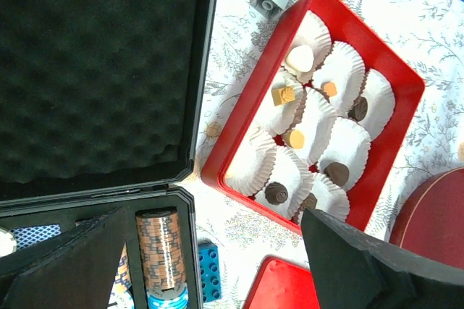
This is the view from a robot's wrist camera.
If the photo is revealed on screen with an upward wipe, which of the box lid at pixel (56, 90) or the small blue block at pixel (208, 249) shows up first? The small blue block
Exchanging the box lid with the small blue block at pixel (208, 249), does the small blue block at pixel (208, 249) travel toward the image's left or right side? Left
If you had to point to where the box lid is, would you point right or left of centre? Left
